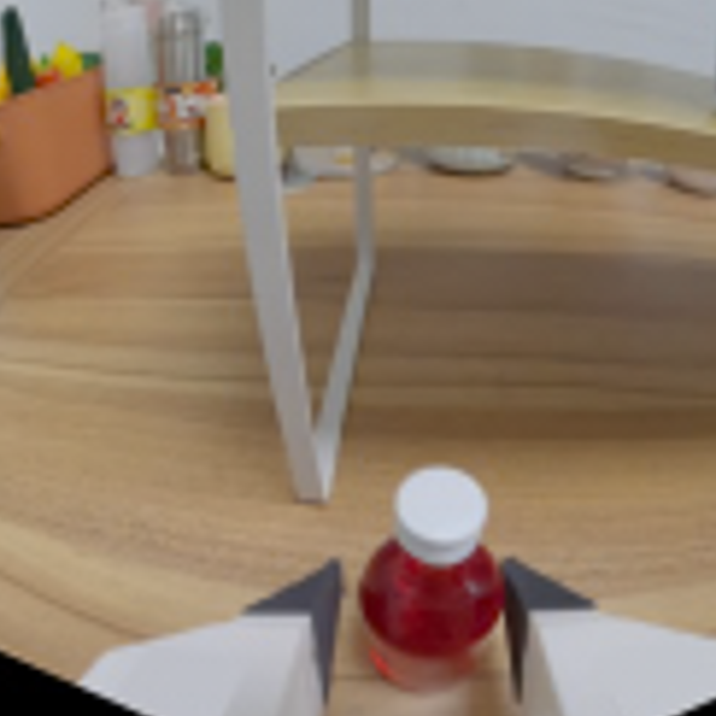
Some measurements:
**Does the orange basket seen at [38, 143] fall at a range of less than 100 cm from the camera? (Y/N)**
Y.

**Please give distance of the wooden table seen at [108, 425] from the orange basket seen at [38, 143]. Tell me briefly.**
Around 38.9 cm.

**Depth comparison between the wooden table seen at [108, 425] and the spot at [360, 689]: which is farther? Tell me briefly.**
The wooden table seen at [108, 425].

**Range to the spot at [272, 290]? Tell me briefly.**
Depth: 14.1 cm.

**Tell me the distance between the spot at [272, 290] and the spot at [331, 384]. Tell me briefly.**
Approximately 12.9 cm.

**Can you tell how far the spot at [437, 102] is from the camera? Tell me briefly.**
I'd estimate 10.6 cm.

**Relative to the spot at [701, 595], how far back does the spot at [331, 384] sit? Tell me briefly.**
11.1 cm more distance.

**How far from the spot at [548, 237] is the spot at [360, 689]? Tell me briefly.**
Approximately 36.1 cm.

